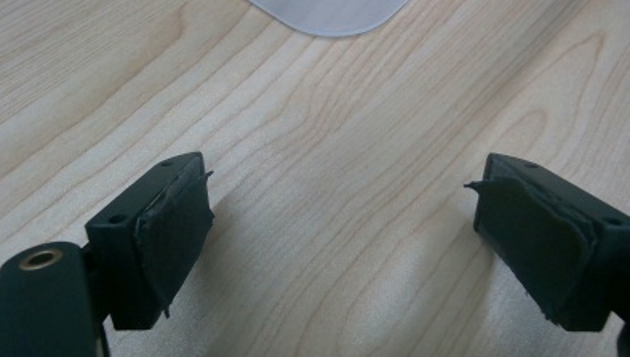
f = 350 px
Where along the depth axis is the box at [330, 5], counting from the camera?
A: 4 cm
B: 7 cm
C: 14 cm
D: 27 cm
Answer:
C
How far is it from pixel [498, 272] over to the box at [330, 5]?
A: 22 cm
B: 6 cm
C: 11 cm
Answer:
C
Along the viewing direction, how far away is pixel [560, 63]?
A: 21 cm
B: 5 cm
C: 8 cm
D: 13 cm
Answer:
D
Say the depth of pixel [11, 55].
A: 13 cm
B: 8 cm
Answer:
A
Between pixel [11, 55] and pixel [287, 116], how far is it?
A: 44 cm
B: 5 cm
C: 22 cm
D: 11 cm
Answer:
D
